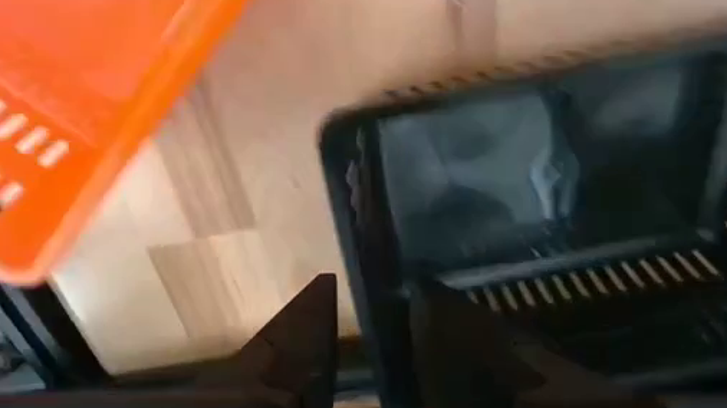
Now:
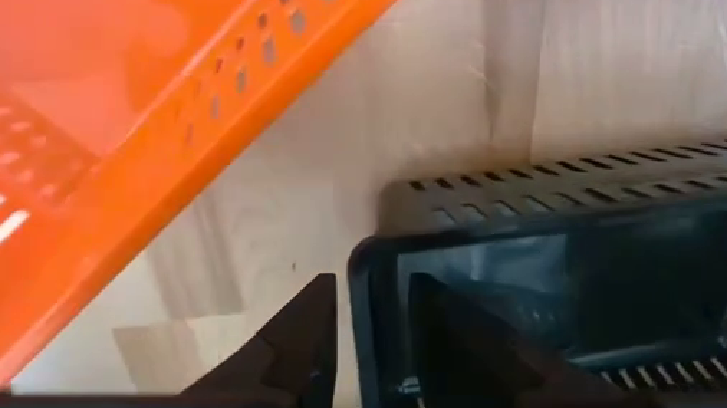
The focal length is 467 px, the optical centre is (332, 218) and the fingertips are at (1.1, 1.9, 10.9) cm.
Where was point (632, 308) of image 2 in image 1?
[609, 204]
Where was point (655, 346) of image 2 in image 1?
[635, 242]
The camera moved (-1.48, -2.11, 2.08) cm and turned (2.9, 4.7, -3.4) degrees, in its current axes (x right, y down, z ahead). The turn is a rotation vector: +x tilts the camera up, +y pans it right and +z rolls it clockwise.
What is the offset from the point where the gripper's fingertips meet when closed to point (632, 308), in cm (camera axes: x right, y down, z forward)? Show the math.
Match in image 1: (609, 204)
Lens distortion: small
With the camera's turn undone = (609, 204) rotated by (-2.9, -4.7, 3.4) degrees = (559, 242)
Parallax in x = 559 − 632 = -73 px
Pixels from centre = 559 − 332 = 227 px
Depth = (focal length × move right − pixels from centre × move ahead) / parallax = (467 × (-1.48) − 227 × 2.08) / (-73) = (-691.16 − 472.16) / (-73) = -1163.32 / (-73) = 15.9 cm
Right of the camera ≈ 10.4 cm
Down from the camera ≈ 3.1 cm
From the fingertips = (right, down, depth) − fingertips = (10.4, 3.1, 15.9) − (1.1, 1.9, 10.9) = (9.3, 1.2, 5.0) cm
Would closing now pinch that exact spot? no
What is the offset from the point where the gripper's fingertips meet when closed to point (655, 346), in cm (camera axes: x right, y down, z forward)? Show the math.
Match in image 1: (635, 242)
Lens distortion: small
With the camera's turn undone = (635, 242) rotated by (-2.9, -4.7, 3.4) degrees = (582, 280)
Parallax in x = 582 − 655 = -73 px
Pixels from centre = 582 − 332 = 250 px
Depth = (focal length × move right − pixels from centre × move ahead) / parallax = (467 × (-1.48) − 250 × 2.08) / (-73) = (-691.16 − 520) / (-73) = -1211.16 / (-73) = 16.6 cm
Right of the camera ≈ 11.7 cm
Down from the camera ≈ 4.6 cm
From the fingertips = (right, down, depth) − fingertips = (11.7, 4.6, 16.6) − (1.1, 1.9, 10.9) = (10.6, 2.7, 5.7) cm
Would closing now pinch that exact spot? no
